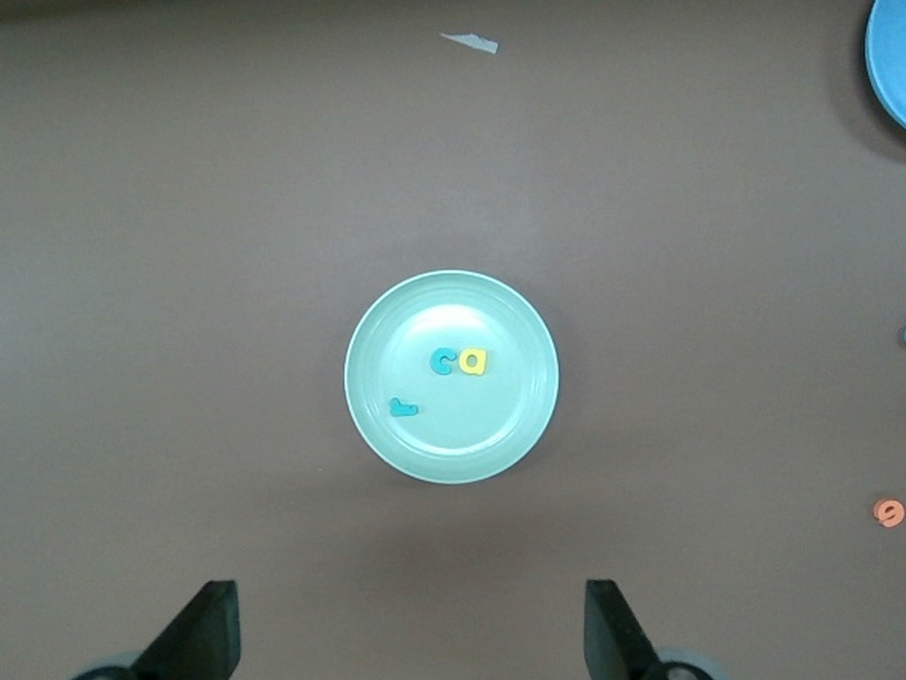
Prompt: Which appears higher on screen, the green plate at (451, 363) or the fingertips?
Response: the green plate at (451, 363)

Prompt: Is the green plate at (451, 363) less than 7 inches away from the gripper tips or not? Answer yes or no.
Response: no

